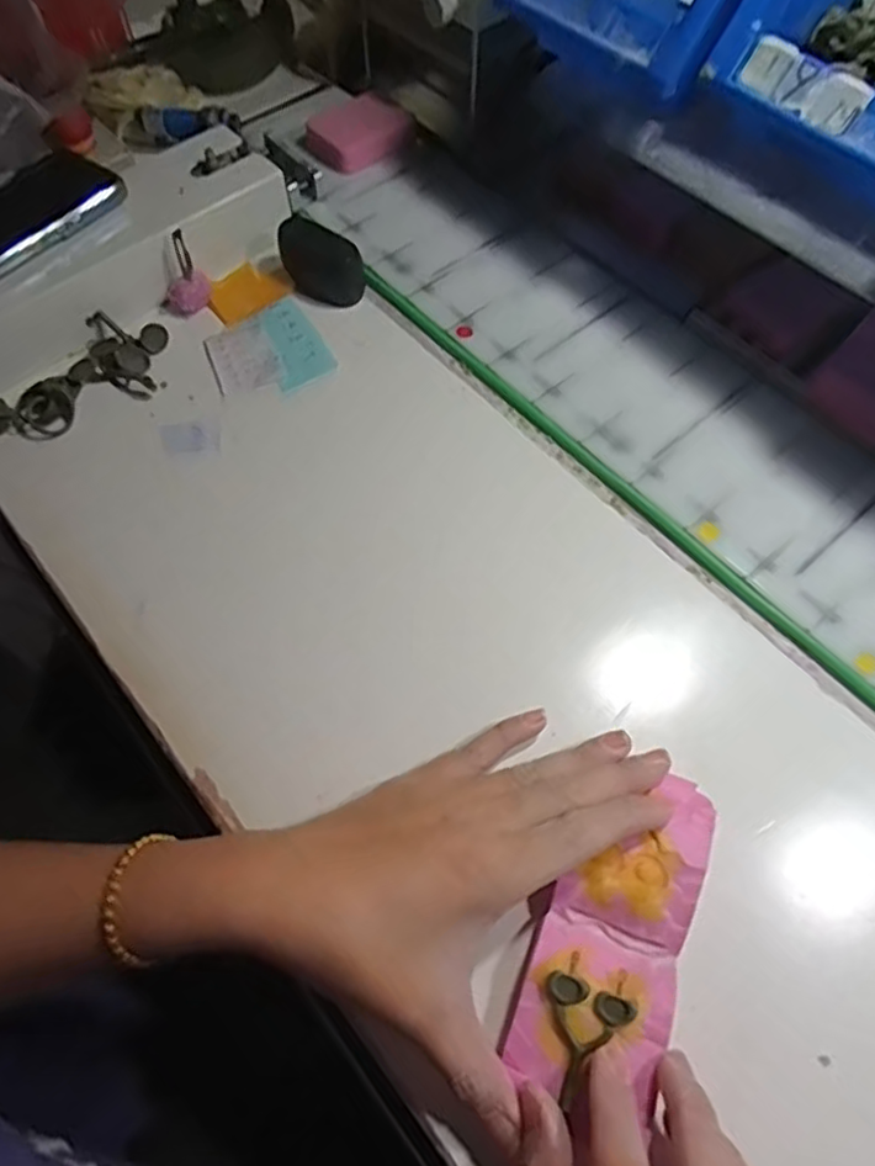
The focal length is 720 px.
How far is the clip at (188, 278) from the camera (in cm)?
44.8
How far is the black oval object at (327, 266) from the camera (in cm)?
45.9
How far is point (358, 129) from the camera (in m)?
0.504
